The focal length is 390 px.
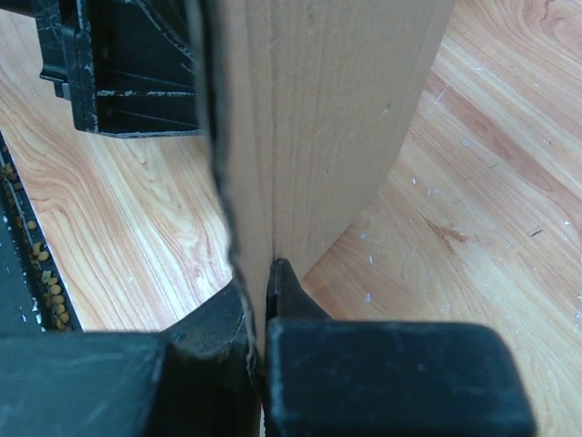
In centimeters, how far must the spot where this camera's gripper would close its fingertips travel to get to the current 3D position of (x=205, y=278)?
9.0

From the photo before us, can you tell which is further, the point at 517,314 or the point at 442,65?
the point at 442,65

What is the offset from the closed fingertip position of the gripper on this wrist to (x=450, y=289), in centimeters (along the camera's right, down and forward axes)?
(9.3, 2.1, 5.8)

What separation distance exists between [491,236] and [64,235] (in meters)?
0.26

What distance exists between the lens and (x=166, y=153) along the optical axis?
26.2cm

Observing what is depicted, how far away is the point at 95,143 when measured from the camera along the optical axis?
273 mm

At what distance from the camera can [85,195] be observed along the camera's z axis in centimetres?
25.9

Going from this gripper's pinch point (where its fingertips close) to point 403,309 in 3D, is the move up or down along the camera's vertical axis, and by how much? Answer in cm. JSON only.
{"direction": "down", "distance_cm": 3.1}

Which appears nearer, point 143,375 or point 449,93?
point 143,375

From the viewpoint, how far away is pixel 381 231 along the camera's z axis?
0.733 ft

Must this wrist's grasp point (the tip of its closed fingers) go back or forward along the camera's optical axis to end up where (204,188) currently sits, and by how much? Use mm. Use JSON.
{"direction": "forward", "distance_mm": 100}

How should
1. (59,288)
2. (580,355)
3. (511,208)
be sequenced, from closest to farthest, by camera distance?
(580,355) < (511,208) < (59,288)

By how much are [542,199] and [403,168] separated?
3.04 inches

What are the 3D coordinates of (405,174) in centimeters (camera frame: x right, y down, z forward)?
(6.8, -2.6, 23.4)

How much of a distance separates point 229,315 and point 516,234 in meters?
0.19

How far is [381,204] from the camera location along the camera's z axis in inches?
9.03

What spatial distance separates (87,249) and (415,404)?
0.836 ft

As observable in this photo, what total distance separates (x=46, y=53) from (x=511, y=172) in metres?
0.24

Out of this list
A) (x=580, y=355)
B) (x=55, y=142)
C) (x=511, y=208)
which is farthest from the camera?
(x=55, y=142)

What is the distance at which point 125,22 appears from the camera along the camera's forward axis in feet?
0.49

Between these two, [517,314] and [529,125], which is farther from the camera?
[529,125]

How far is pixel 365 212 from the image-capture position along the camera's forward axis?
0.751 feet

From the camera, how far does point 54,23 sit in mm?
152

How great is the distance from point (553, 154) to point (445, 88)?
0.244ft

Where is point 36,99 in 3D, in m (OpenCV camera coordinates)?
(-0.197, -0.092, 0.296)

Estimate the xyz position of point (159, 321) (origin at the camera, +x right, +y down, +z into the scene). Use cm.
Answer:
(-7.5, 5.9, 22.2)

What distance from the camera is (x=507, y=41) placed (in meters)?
0.26
